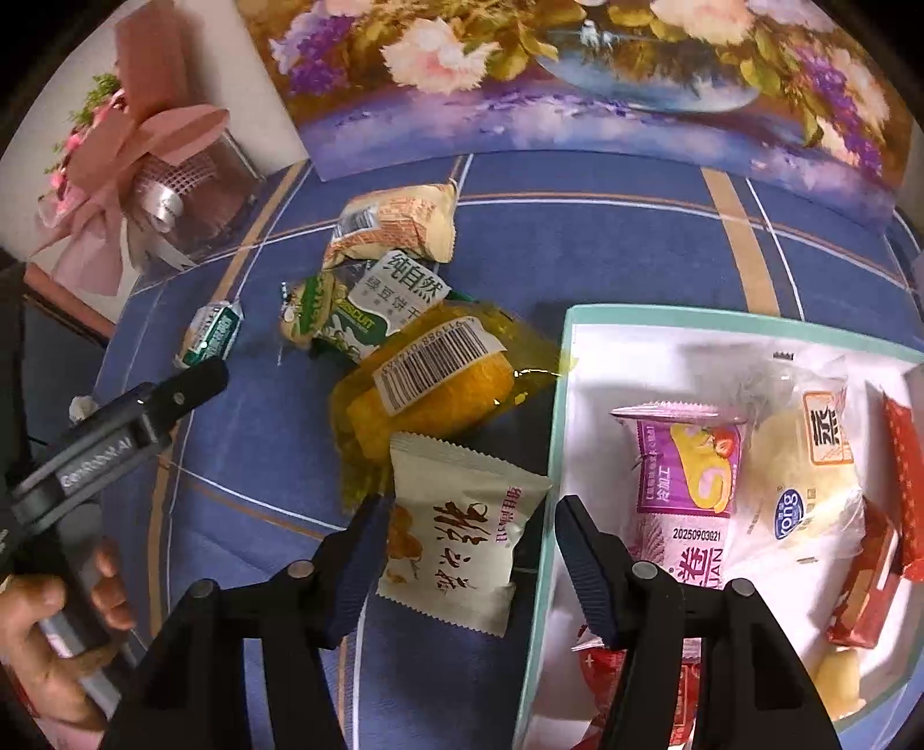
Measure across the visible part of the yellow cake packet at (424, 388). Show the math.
Real span ~ 10.0 cm
Opposite edges: (336, 444), (525, 324)
Span in pixels = sqrt((525 - 336)**2 + (444 - 324)**2) = 224 px
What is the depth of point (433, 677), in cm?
13.5
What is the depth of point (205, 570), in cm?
18.4
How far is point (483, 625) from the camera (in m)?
0.14
